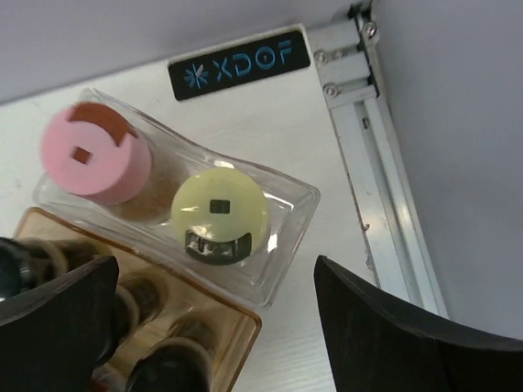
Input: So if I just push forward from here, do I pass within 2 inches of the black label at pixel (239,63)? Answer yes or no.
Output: yes
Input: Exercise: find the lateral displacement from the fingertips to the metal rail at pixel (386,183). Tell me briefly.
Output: My estimate is 5.4 inches to the right.
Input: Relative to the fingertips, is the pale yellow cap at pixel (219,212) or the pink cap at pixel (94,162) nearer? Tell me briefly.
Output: The nearer one: the pale yellow cap.
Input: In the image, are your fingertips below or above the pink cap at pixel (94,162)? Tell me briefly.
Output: In the image, the fingertips are below the pink cap at pixel (94,162).
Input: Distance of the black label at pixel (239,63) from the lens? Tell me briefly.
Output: Depth: 11.5 inches.
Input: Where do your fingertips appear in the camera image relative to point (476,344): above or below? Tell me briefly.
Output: In the camera image, the fingertips are above point (476,344).
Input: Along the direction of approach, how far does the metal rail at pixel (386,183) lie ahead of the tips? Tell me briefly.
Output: Approx. 5.4 inches.
